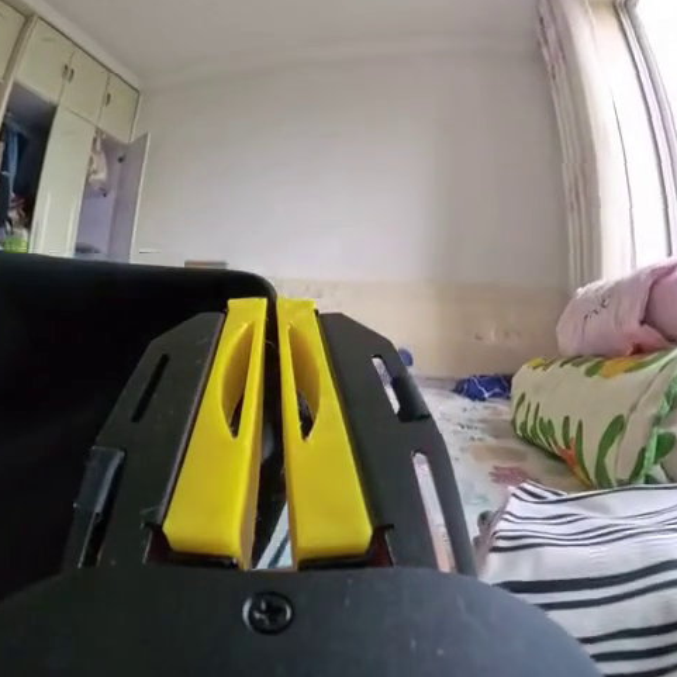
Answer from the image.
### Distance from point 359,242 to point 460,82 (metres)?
2.03 m

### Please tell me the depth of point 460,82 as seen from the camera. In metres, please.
3.50 m

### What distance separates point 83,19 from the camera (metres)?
2.87 m

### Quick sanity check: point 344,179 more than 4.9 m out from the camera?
Nope

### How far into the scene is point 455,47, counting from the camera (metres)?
3.49 m

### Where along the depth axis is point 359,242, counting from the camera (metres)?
3.79 m

